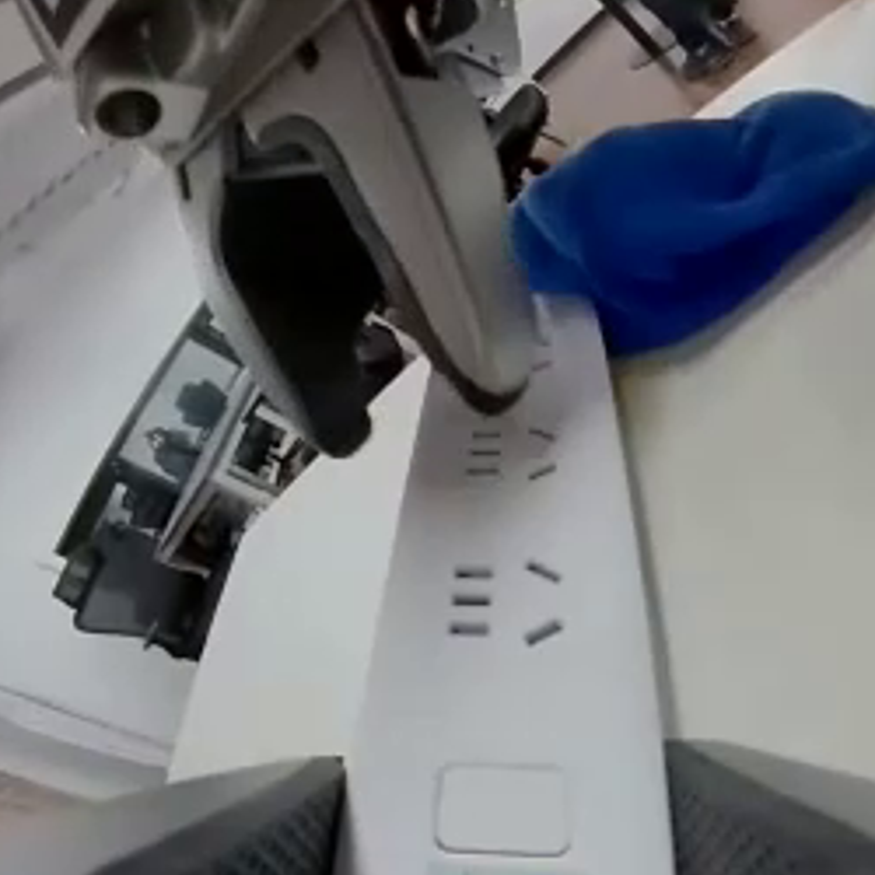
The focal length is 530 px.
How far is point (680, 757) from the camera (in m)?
0.086
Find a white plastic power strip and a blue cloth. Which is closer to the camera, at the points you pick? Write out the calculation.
White plastic power strip: pixel (502, 866), depth ≈ 7.6 cm
Blue cloth: pixel (666, 225), depth ≈ 16.6 cm
Compare the depths: 7.6 < 16.6
Closer to the camera: white plastic power strip
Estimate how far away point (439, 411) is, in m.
0.138
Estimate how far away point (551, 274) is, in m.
0.202
